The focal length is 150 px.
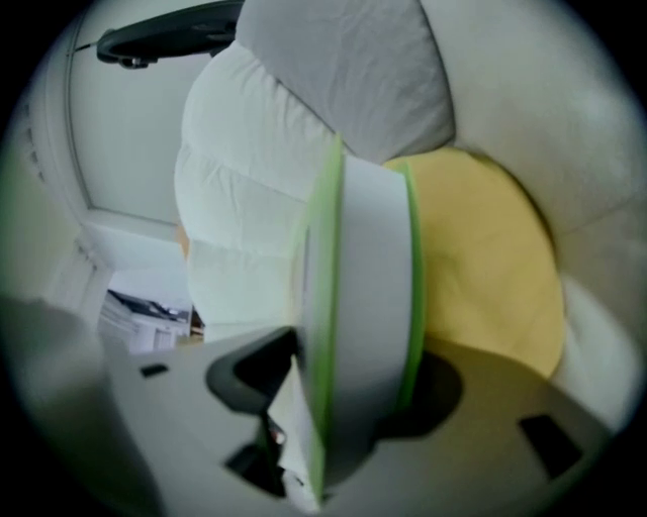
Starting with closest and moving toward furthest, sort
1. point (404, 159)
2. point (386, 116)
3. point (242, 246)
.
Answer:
point (386, 116) → point (404, 159) → point (242, 246)

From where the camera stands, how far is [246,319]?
0.926ft

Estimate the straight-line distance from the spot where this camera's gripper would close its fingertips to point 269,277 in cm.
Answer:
21.6

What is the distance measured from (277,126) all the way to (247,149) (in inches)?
2.27

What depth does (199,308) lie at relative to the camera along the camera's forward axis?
29.8 cm

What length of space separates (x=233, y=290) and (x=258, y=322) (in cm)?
8.5

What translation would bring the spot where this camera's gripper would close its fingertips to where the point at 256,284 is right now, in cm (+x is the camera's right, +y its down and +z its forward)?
(-13.4, 0.9, 18.2)

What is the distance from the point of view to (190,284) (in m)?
0.300

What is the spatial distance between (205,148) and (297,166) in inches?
6.67

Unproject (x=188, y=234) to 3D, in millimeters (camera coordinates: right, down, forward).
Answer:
(-335, -46, 296)

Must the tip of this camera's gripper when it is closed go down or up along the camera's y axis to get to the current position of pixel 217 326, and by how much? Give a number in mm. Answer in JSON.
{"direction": "down", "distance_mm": 114}

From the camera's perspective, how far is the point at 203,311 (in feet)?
0.965

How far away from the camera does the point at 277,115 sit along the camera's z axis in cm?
14.7

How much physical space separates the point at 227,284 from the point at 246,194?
0.188 meters

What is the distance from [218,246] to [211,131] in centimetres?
21.9

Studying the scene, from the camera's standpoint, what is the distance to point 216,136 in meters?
0.168

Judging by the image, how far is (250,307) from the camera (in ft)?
0.930

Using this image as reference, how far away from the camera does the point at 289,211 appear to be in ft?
0.830

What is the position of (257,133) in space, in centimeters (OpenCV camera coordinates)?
(-9.2, -16.0, 16.3)

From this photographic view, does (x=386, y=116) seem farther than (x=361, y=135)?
No

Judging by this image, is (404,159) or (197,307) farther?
(197,307)

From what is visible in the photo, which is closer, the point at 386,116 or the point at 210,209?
the point at 386,116

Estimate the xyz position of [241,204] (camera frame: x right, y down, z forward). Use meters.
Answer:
(-0.144, -0.084, 0.233)

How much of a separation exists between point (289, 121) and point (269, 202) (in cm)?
12.7

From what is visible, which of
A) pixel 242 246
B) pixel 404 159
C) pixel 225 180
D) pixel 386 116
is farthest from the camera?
pixel 242 246

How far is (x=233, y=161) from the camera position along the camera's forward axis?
0.193 meters

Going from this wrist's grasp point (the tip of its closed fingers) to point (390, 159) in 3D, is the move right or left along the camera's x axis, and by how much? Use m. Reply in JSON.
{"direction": "right", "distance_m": 0.083}
